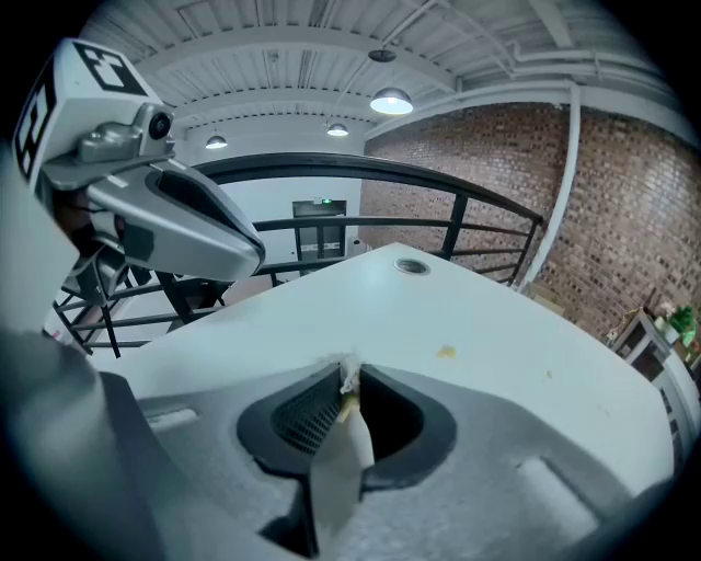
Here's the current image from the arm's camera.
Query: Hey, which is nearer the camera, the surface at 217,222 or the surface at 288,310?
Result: surface at 217,222
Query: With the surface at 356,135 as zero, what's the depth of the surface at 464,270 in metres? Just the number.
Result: -3.96
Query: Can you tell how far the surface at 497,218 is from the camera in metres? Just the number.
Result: 1.63
